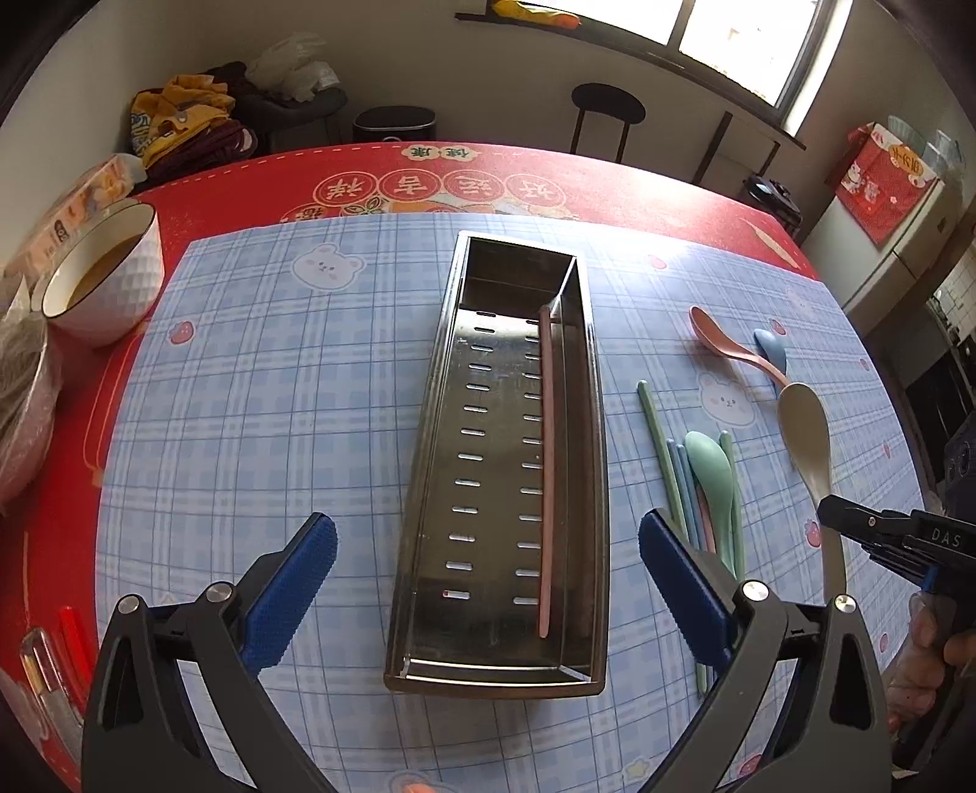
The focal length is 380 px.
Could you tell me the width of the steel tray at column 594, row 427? 3.7 in or so.
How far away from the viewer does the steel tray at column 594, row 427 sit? Close to 7.6 in.
